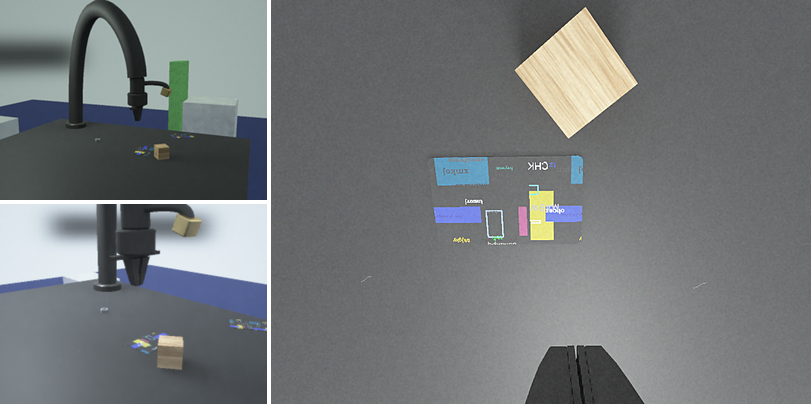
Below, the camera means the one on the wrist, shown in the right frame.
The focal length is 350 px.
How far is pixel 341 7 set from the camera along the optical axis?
167 mm

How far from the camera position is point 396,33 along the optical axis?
17.1 cm

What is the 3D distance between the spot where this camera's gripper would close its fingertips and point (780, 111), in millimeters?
167

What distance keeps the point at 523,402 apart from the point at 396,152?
19.9cm

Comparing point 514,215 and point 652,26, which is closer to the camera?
point 652,26

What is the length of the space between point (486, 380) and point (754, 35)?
0.872 feet

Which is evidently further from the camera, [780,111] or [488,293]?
[488,293]

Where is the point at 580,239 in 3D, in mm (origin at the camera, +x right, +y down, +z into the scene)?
(24, 22, 208)

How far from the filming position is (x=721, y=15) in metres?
0.166

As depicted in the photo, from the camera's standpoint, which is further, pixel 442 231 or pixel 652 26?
pixel 442 231

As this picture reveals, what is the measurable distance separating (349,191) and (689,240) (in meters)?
0.202

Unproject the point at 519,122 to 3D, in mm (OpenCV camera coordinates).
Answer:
(-12, -42, 185)

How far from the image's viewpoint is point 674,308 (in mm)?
225

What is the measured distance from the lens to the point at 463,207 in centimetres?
20.2

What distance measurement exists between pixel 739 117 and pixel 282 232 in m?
0.269

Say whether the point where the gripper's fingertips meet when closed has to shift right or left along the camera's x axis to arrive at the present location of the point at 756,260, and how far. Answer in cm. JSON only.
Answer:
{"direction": "right", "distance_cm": 12.1}

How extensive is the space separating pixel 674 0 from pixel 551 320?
194mm

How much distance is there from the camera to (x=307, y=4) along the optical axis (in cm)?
16.7

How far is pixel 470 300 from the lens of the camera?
226 millimetres

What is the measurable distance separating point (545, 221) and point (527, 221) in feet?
0.035

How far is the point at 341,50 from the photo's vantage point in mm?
174

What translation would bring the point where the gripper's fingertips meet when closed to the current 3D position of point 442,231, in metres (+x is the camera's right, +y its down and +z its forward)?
(-0.069, -0.030, 0.103)

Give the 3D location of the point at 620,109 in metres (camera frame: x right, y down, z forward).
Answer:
(0.041, -0.048, 0.182)

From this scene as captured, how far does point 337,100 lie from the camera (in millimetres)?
183
